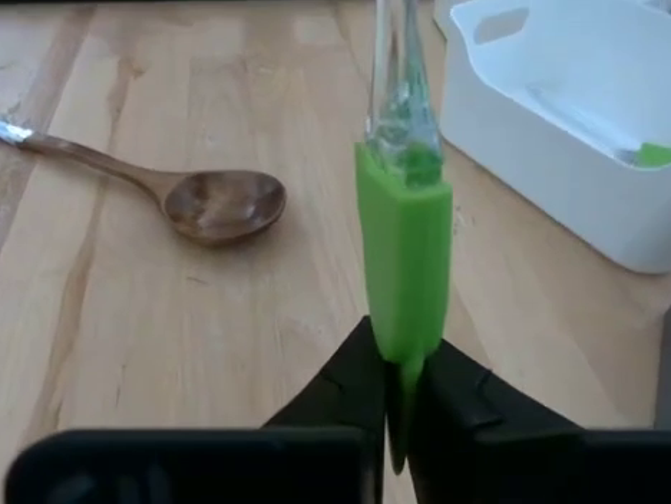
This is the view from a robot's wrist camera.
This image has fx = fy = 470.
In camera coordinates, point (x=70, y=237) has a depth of 0.253 m.
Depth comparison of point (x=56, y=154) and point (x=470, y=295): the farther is point (x=56, y=154).
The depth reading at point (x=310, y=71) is 0.396 m.
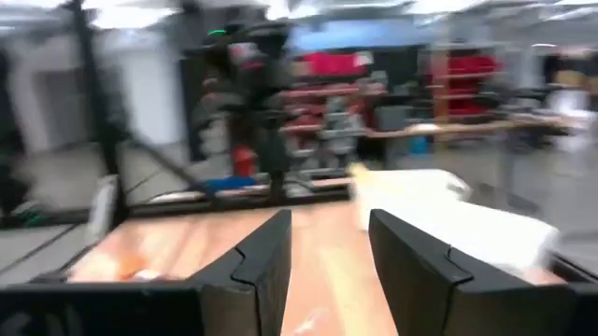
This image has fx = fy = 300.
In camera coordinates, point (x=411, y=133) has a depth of 2.322 m.
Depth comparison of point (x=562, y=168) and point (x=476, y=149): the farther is point (x=476, y=149).
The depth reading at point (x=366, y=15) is 3.643 m.
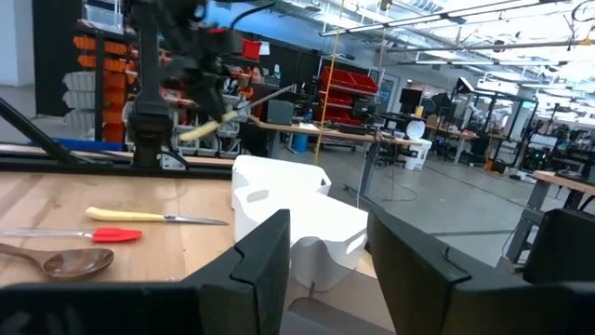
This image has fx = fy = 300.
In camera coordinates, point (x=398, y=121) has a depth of 4.367 m.
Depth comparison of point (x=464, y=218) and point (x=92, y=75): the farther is point (x=464, y=218).
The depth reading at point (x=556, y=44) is 4.699 m.
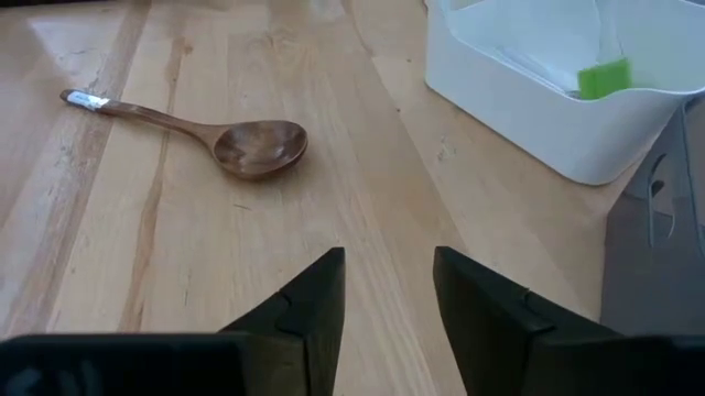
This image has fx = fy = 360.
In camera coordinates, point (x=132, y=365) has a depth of 0.035 m.
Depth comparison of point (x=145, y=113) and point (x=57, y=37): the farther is point (x=57, y=37).
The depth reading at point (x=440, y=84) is 0.312 m.
